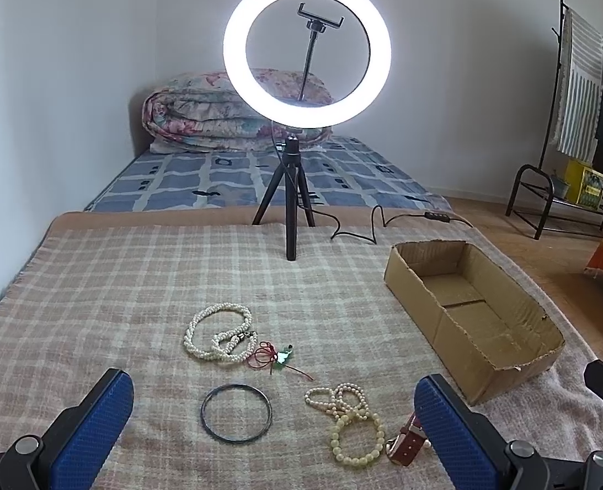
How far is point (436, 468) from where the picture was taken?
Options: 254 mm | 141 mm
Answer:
254 mm
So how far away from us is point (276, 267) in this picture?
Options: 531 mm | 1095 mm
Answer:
531 mm
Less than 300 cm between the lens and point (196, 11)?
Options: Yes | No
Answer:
Yes
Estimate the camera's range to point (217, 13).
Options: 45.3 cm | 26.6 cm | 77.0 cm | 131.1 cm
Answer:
131.1 cm
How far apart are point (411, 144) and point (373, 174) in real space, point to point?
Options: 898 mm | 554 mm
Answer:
898 mm
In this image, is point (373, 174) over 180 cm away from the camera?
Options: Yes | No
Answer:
No
